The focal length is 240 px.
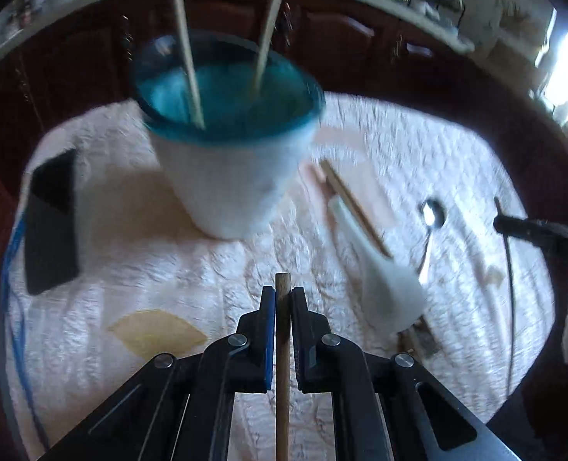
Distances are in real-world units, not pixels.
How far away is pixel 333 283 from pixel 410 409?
14.7cm

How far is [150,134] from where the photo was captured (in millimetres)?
107

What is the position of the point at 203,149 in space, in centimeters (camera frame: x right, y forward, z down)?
(-3.8, 10.4, -3.9)

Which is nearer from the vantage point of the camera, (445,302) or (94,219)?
(94,219)

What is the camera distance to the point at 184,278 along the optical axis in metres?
0.173

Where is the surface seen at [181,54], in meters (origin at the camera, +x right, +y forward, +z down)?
(-0.073, 0.124, -0.127)

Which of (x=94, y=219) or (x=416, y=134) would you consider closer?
(x=94, y=219)

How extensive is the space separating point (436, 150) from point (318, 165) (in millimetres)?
225

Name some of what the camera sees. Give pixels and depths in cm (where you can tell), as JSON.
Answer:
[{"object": "white ceramic spoon", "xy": [377, 272], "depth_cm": 19.0}, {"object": "black phone", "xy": [50, 222]}, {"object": "blue cable", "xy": [13, 334]}, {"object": "brown wooden chopstick", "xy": [282, 392], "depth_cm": 10.1}, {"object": "white cup", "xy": [230, 187], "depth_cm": 13.3}]

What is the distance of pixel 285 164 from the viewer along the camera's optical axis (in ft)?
0.440

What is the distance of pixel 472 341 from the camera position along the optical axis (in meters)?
0.175

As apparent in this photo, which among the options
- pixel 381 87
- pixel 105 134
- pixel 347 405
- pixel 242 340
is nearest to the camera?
pixel 347 405

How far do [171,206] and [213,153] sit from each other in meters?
0.120

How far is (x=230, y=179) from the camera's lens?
127 mm

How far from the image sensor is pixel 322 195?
24.3 centimetres

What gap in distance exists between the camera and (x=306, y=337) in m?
0.082

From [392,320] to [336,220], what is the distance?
10.7cm

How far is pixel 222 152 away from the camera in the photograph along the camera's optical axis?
10.7 cm
